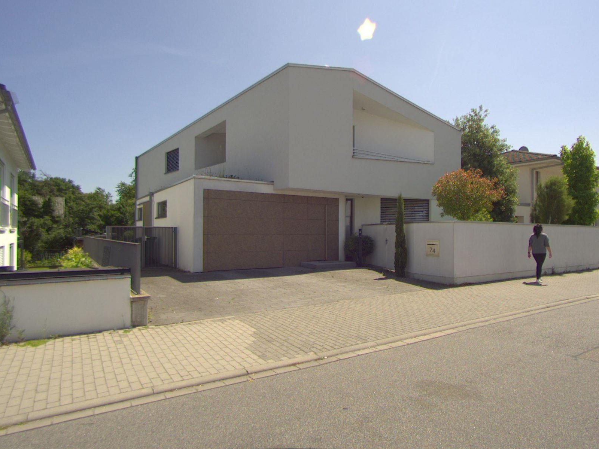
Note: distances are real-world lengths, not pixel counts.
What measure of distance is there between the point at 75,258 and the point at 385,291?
37.1ft

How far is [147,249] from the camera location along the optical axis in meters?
12.2

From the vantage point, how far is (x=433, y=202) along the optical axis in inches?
654

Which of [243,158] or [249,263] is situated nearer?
[249,263]

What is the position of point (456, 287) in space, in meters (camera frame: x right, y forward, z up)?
(4.09, 9.60, -1.57)

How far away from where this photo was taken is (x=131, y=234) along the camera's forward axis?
473 inches

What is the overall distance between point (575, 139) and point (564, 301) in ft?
38.6

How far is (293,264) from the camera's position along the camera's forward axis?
13.1 metres

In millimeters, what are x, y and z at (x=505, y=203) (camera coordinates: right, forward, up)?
(9793, 17594, 972)

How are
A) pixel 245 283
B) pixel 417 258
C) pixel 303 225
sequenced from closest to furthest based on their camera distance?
pixel 245 283 < pixel 417 258 < pixel 303 225

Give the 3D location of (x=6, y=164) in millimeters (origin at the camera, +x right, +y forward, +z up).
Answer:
(-11309, 14225, 2240)

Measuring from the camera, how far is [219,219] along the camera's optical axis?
1181 cm

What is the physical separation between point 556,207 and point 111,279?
15.7 m

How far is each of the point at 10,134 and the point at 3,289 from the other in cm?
859

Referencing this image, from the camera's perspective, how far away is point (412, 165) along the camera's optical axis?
15.7 metres

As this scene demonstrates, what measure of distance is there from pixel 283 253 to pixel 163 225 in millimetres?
4220

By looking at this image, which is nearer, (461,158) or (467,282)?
(467,282)

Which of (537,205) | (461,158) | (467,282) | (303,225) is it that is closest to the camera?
(467,282)

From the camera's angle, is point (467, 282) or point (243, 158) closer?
point (467, 282)

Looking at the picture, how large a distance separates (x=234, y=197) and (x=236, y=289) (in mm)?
4144

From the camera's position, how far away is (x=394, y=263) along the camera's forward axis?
1170 cm

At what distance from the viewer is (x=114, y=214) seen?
116 ft

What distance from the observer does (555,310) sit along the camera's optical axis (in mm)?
7184
